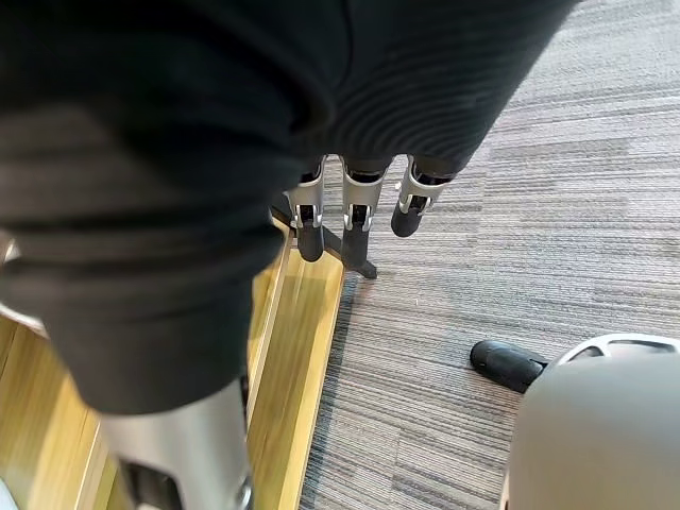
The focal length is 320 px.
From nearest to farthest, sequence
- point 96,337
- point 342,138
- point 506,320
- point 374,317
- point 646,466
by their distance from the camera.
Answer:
1. point 96,337
2. point 342,138
3. point 646,466
4. point 506,320
5. point 374,317

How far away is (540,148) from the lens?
57.4cm

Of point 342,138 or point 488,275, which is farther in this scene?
point 488,275

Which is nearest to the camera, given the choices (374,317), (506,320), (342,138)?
(342,138)

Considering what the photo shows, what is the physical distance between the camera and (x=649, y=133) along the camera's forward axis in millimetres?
501

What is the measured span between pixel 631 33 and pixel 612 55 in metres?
0.052

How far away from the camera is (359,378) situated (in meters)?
0.630

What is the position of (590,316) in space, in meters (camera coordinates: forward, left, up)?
(0.484, -0.391, -0.072)

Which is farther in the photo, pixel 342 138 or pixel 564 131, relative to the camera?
pixel 564 131

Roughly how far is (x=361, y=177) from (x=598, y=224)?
1.848 feet

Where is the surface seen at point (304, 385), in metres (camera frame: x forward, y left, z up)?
(0.569, 0.048, -0.207)

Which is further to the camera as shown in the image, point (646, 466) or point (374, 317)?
point (374, 317)

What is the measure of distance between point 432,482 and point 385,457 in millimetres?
86

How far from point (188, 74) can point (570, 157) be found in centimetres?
68.5

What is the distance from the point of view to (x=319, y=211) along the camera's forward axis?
5.45 inches

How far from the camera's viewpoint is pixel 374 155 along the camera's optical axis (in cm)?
7.7

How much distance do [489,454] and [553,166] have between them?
49.3cm

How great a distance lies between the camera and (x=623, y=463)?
133 mm

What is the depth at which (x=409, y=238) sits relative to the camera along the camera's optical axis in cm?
64.9

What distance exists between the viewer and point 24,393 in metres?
0.337

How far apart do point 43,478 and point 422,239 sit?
24.30 inches

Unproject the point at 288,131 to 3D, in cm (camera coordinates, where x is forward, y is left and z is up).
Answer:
(5.2, 0.7, 2.2)

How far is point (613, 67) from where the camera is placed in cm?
54.7
